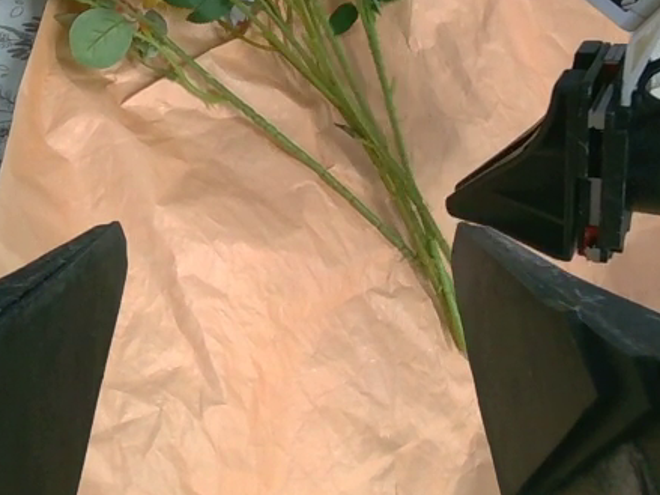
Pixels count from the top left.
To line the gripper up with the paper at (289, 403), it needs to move 0.004 m to the left.
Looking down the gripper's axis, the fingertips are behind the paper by 0.049 m.
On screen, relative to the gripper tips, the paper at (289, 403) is lower.
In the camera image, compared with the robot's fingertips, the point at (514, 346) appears lower.
